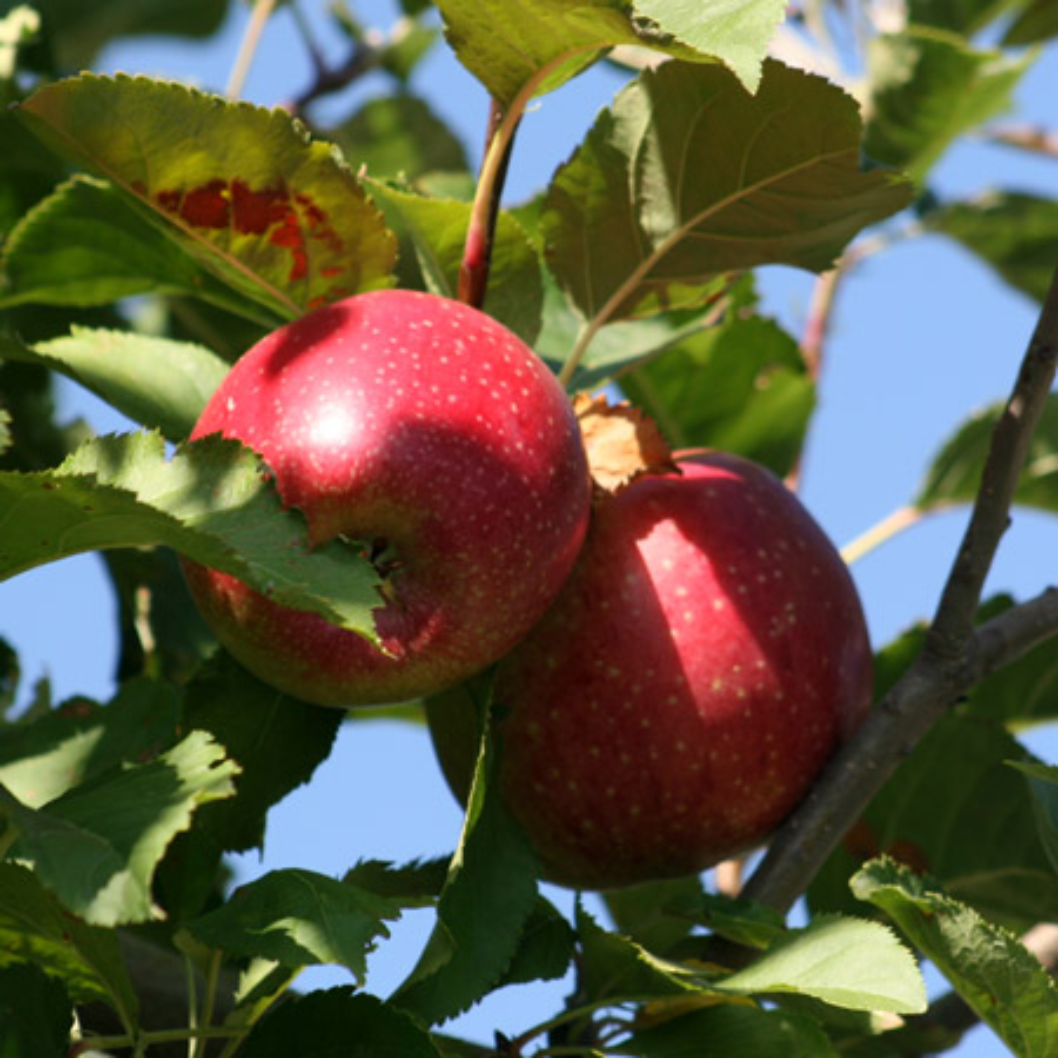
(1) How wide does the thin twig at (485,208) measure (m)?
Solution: 0.004 m
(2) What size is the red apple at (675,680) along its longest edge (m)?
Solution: 0.080 m
